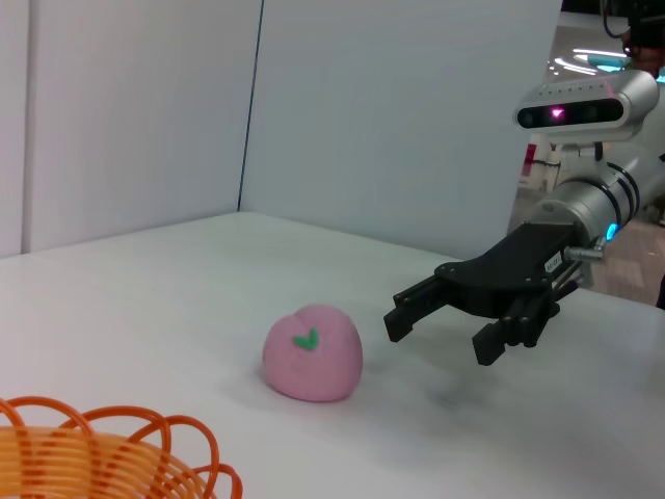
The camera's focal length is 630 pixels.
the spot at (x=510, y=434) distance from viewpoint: 36.9 cm
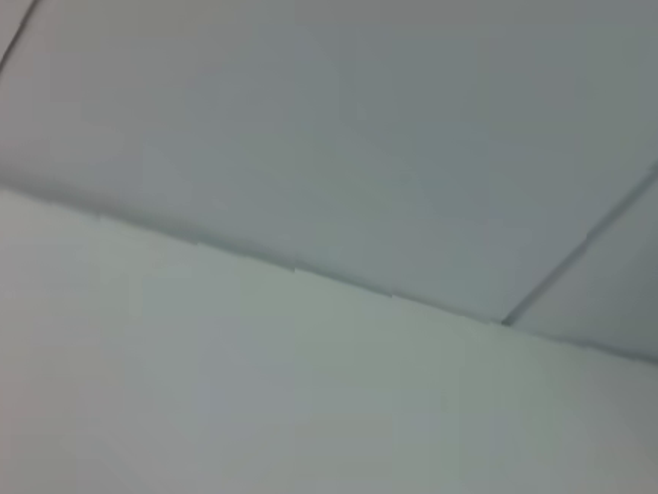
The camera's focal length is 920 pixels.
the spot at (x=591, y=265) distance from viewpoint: 60.4 cm
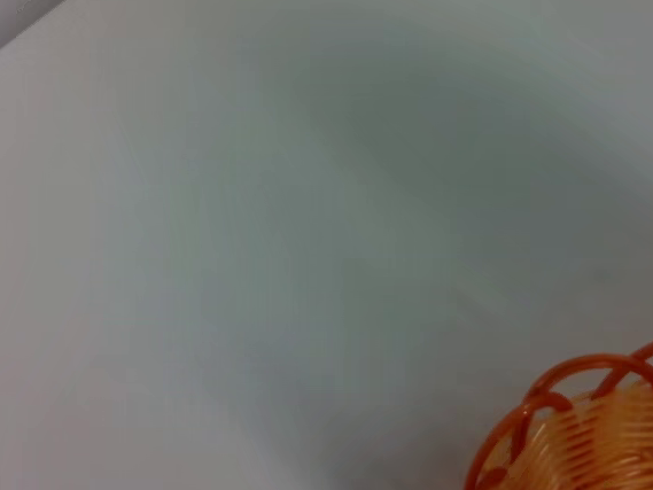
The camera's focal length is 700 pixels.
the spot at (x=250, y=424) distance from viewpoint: 22.4 cm
